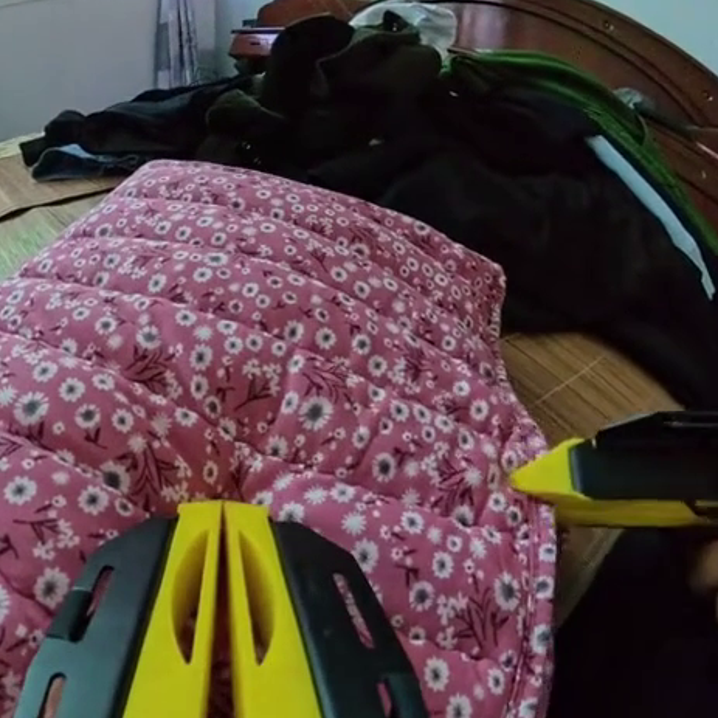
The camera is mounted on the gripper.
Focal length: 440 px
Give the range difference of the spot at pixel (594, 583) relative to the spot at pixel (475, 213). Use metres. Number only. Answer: -0.26
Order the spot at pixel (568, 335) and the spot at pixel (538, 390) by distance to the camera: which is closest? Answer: spot at pixel (538, 390)
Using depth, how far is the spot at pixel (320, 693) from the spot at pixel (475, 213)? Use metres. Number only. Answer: 0.50
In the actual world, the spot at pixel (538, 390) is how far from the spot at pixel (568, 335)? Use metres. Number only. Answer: 0.15
